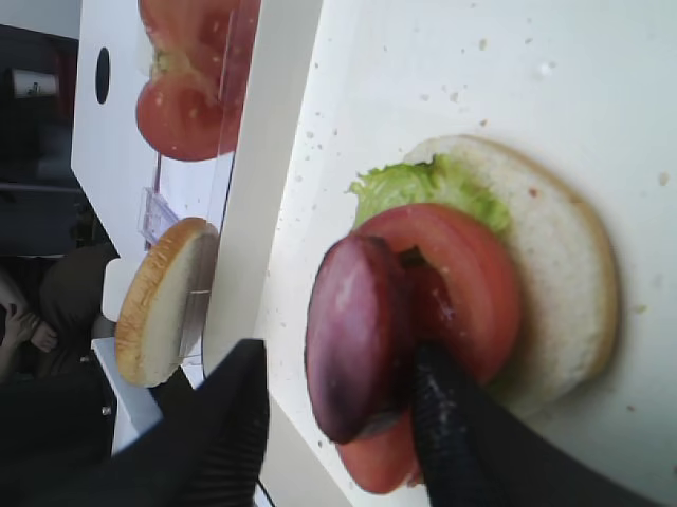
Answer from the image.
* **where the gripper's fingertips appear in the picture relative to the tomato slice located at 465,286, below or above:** below
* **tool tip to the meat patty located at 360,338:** 1.3 centimeters
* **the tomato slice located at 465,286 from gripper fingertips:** 3.6 centimeters
